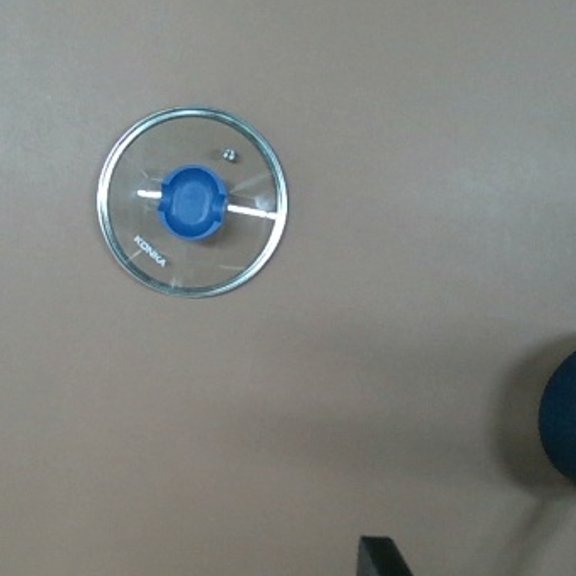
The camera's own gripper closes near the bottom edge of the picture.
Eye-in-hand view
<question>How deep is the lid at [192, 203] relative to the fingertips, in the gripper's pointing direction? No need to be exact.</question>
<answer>40 cm.</answer>
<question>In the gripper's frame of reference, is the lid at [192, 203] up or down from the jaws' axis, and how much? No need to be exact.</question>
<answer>Up by 13 cm.</answer>
